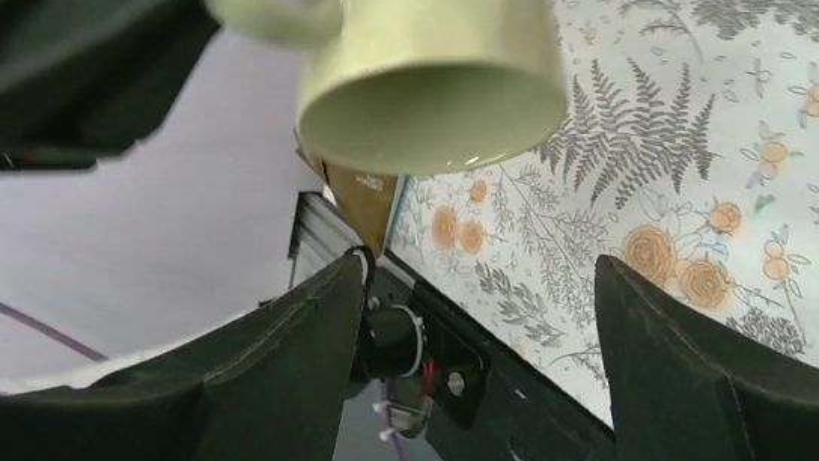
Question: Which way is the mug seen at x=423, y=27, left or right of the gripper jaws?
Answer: left

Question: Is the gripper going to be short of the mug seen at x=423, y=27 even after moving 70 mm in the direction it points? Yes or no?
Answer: No

